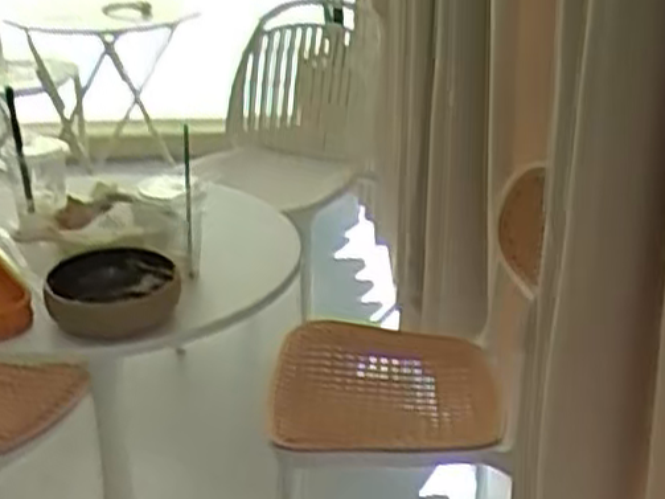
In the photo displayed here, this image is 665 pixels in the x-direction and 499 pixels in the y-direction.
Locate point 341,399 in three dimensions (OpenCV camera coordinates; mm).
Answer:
(15, 246, 1610)

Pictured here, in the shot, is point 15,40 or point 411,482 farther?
point 15,40

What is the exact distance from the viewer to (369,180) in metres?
2.074

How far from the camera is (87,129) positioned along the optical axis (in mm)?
2406

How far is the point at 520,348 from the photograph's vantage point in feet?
4.548

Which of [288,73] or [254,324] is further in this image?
[288,73]

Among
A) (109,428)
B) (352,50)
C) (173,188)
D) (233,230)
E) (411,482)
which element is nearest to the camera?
(173,188)

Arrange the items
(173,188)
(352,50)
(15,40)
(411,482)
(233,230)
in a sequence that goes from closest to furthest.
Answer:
(173,188), (233,230), (411,482), (352,50), (15,40)

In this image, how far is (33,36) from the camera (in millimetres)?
2154

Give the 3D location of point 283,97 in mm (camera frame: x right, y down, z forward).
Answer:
(-115, -357, 2287)

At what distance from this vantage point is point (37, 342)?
1048mm

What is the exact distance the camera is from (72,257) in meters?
1.147

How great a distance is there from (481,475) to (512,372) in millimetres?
336

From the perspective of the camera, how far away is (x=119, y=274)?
1121mm

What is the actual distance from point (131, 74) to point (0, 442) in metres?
1.205

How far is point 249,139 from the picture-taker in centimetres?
196.8

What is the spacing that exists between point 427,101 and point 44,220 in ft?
2.295

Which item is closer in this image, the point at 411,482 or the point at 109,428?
the point at 109,428

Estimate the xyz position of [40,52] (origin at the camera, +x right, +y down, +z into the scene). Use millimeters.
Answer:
(-659, -444, 2197)

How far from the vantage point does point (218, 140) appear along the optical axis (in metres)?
2.060

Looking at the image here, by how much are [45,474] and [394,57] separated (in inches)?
39.80

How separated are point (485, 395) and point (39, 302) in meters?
0.709

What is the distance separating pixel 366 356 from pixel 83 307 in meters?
0.584
